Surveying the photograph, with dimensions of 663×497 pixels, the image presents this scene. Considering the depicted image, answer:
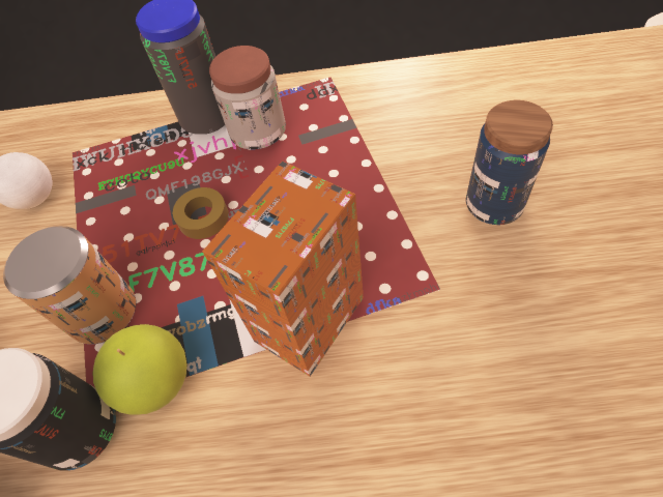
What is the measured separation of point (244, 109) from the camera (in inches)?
22.53

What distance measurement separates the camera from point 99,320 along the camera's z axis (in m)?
0.478

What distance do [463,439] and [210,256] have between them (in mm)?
266

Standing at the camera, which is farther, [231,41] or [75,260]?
[231,41]

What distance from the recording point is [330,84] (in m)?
0.688

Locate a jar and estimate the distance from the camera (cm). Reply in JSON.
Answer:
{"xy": [508, 161], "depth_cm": 45.6}

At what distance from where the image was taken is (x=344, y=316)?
48.2 cm

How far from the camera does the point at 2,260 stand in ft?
1.897

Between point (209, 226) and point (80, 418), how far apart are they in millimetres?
231

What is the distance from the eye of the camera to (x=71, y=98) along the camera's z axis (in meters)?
1.796

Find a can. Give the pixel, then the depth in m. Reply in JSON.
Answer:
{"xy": [69, 284], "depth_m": 0.426}

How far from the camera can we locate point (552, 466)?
0.415 m

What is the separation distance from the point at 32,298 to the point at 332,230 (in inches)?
10.32

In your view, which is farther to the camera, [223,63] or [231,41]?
[231,41]

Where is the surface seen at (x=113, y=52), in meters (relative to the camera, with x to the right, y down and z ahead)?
(-0.831, -0.748, 1.923)

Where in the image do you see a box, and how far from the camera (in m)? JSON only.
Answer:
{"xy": [292, 264], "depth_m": 0.340}

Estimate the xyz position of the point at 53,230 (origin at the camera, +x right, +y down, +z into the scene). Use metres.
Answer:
(-0.249, -0.016, 0.452)

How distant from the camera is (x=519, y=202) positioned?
50.9 centimetres

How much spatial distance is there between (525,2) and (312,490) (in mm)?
1962

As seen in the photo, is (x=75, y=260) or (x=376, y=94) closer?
(x=75, y=260)
